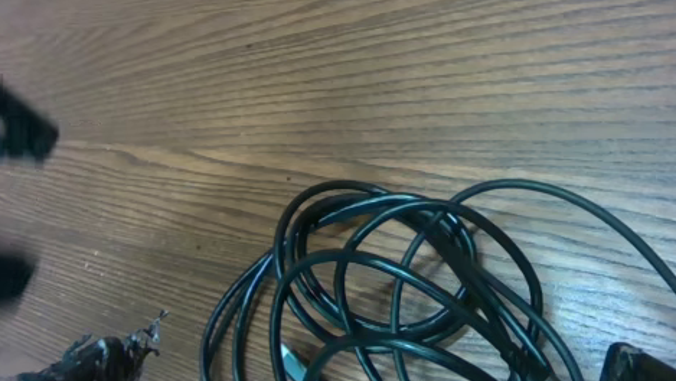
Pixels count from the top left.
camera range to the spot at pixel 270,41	34.3 centimetres
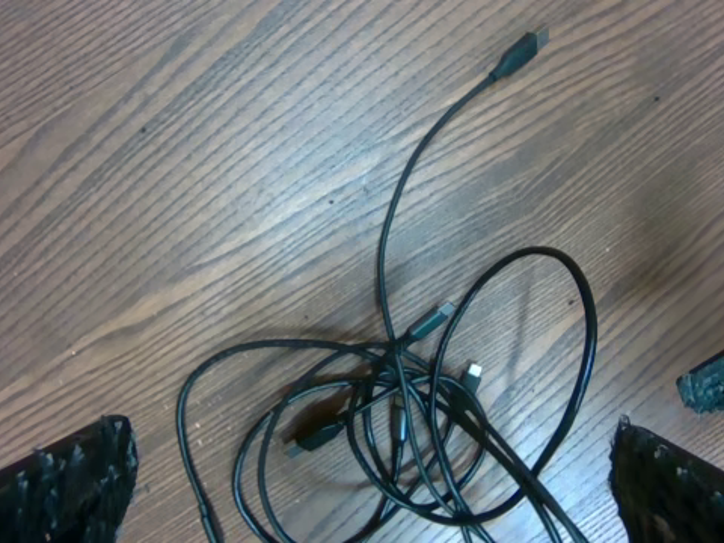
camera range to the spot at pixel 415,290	31.3 centimetres
